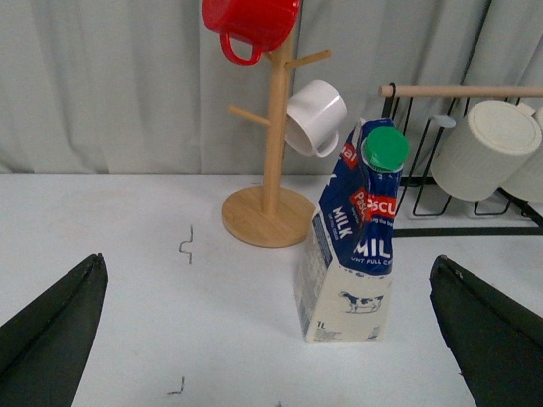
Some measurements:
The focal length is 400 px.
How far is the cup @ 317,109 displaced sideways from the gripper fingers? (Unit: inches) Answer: Right by 3.8 in
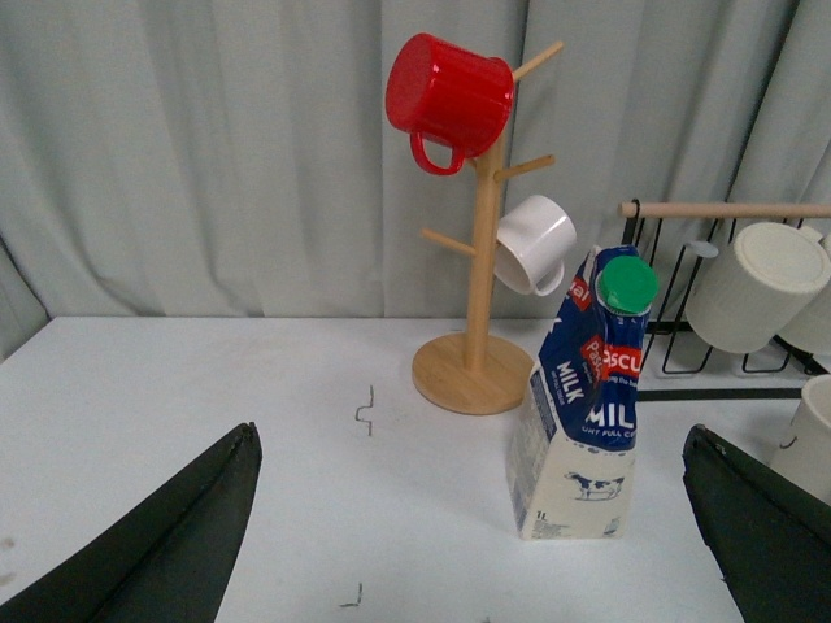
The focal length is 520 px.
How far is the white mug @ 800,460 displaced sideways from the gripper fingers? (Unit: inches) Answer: Right by 10.7 in
